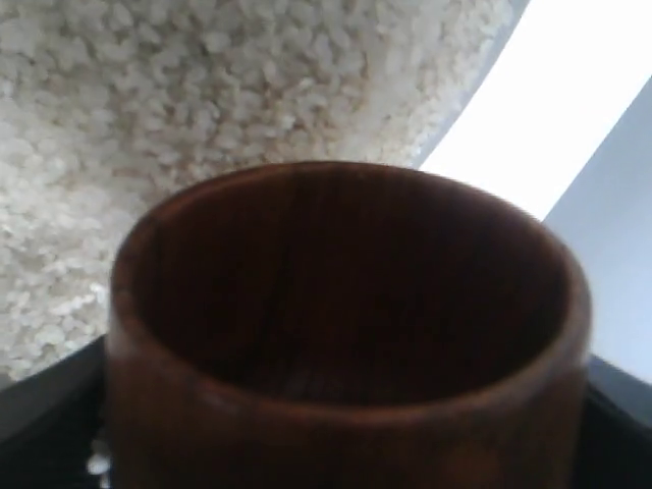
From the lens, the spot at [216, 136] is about 11.8 centimeters away.
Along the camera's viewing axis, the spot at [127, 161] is 11.5 centimeters out.
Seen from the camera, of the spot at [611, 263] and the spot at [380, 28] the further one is the spot at [611, 263].
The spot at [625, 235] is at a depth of 33.2 centimeters.
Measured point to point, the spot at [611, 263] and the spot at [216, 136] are 31.3 centimeters apart.
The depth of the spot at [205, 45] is 10.5 centimeters.
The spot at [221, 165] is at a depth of 12.4 centimeters.
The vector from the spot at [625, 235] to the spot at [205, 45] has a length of 32.1 centimeters.
